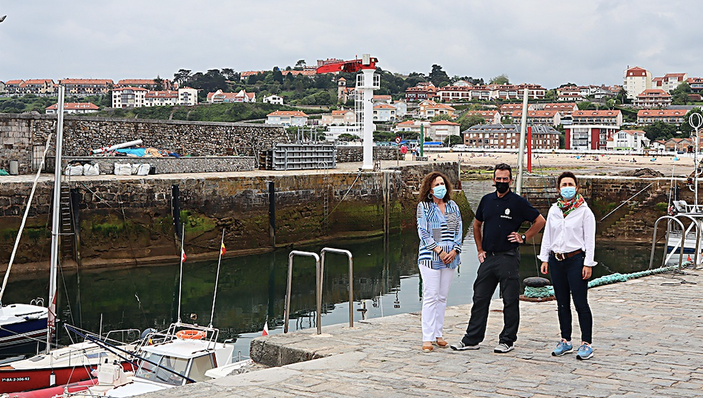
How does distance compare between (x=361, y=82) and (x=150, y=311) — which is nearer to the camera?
(x=150, y=311)

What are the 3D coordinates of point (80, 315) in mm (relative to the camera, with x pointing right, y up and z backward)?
(-5675, -2432, -16609)

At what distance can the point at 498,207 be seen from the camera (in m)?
6.47

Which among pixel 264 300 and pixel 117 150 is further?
pixel 117 150

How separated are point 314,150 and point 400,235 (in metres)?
4.93

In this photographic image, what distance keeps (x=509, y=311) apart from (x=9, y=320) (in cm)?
996

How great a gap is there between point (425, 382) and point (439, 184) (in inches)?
71.3

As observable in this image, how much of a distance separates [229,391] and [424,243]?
2.12 metres

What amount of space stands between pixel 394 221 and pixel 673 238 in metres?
10.6

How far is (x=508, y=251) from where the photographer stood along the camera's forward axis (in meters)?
6.49

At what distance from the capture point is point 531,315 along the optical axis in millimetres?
8367

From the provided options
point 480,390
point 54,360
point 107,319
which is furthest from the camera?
point 107,319

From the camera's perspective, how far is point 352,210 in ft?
91.0

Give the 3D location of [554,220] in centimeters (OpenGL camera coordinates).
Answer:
(165, -18, -641)

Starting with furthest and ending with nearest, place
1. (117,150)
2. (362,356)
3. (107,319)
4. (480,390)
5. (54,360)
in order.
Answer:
(117,150), (107,319), (54,360), (362,356), (480,390)

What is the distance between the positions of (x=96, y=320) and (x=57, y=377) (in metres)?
5.23

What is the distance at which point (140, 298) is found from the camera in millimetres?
18125

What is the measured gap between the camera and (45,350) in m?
13.1

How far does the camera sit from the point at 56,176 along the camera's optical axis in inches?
627

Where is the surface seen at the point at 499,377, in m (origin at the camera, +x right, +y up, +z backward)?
(1.05, -1.27, -5.64)

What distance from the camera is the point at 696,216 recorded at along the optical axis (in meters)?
15.2

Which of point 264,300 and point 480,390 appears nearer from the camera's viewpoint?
point 480,390

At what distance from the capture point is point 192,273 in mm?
21156
